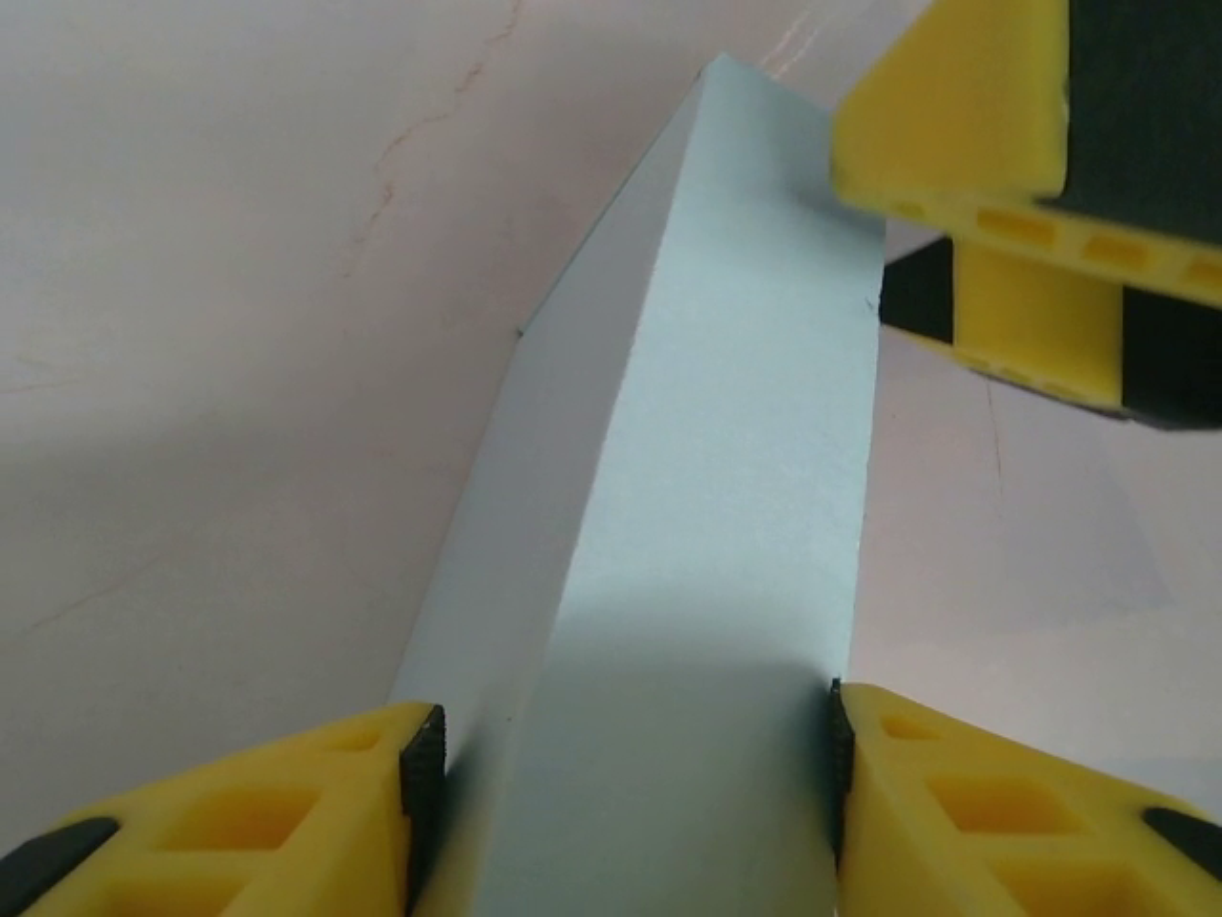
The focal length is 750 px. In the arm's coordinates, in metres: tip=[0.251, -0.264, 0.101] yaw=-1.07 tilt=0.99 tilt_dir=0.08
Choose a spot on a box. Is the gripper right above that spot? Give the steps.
Box: pixel (707, 535)
Going straight down, the gripper lands at: (624, 737)
Gap right in the image ~ 0.003 m
Gap up in the image ~ 0.022 m
Image right, in the arm's axes = (cos(yaw), sin(yaw)) = (cos(-1.07), sin(-1.07)) = (0.480, -0.877)
Image up, in the arm's axes = (-sin(yaw), cos(yaw)) = (0.877, 0.480)
Move = gap right * image right + gap up * image up = 0.003 * (0.480, -0.877) + 0.022 * (0.877, 0.480) = (0.021, 0.008) m
New position = tip + move = (0.251, -0.264) + (0.021, 0.008) = (0.272, -0.256) m
Length of the move = sqrt(0.021**2 + 0.008**2) = 0.022 m
Lined up (within 0.02 m)? 0.022 >= 0.02, so no
